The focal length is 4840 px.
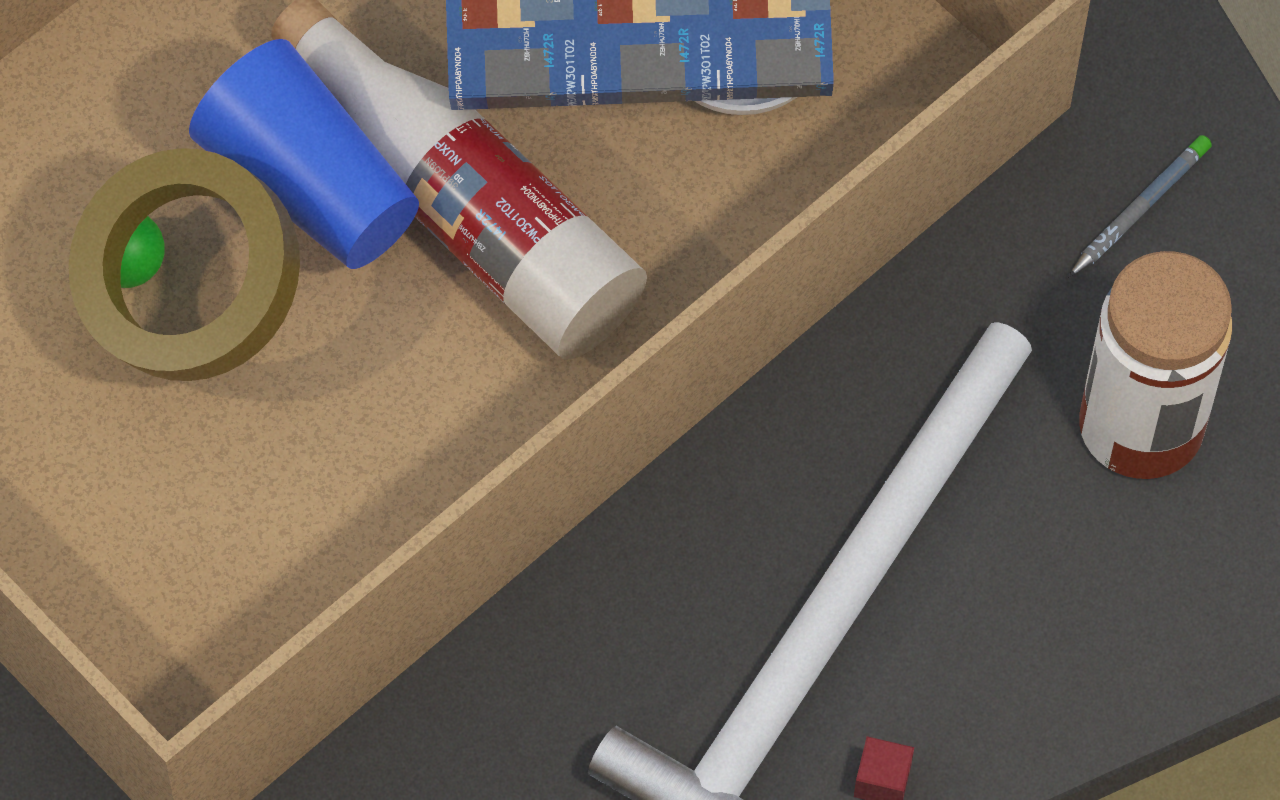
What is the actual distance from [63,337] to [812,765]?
0.435 m

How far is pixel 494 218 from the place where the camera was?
2.383 meters

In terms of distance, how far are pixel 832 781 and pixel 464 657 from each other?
0.619 feet

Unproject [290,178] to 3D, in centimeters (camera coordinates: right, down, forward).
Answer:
(-17.2, -10.9, 237.9)

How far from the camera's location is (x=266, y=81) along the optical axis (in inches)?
93.91

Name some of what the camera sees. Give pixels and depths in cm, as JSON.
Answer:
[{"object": "cup", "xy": [305, 153], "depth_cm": 237.6}]

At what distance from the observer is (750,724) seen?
230.5 cm

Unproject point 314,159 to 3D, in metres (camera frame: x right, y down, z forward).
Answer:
(-0.160, -0.118, 2.376)

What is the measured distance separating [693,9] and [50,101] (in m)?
0.341

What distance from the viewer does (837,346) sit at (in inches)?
95.36

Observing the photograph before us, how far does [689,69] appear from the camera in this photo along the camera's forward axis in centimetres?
238.6

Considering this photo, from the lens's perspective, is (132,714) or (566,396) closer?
(132,714)

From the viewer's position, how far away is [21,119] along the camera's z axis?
8.104 ft

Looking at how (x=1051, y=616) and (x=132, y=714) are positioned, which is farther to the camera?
(x=1051, y=616)

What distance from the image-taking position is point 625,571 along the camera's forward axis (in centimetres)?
236.7

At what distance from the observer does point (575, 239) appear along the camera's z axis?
2377mm

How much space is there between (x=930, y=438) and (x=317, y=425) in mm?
303

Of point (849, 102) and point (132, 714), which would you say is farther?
point (849, 102)
